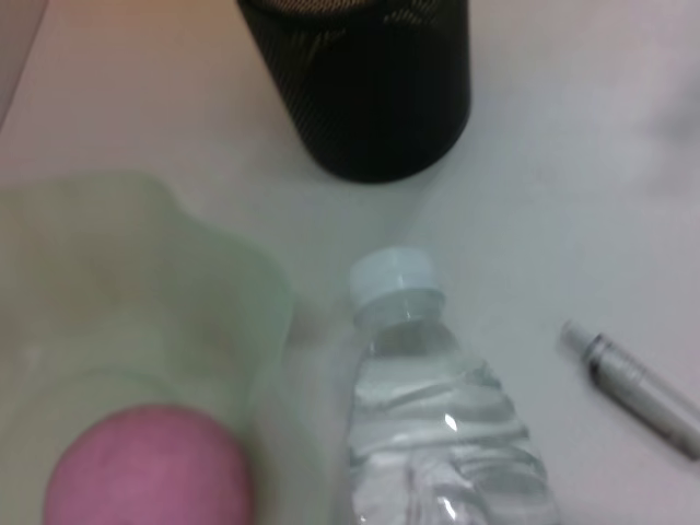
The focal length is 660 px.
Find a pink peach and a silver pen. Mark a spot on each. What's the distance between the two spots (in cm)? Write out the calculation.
Pink peach: at (147, 469), depth ≈ 20.8 cm
Silver pen: at (639, 387), depth ≈ 23.1 cm
Gap in the image plane ≈ 16.4 cm
Depth gap = 23.1 - 20.8 = 2.3 cm
Straight-line distance = √(gap in the image plane² + depth gap²) = √(16.4² + 2.3²) = 16.6 cm
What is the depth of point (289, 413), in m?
0.260
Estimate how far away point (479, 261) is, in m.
0.266
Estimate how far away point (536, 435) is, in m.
0.238
